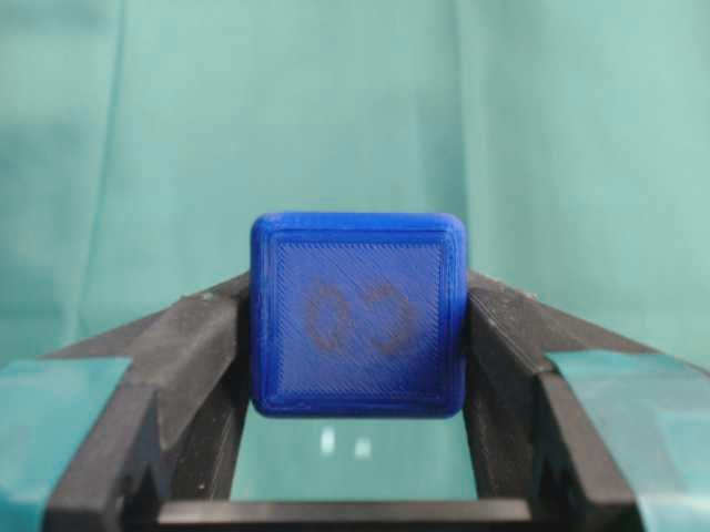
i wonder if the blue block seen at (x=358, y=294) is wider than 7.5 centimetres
No.
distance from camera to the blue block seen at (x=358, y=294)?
Looks like 13.9 centimetres.
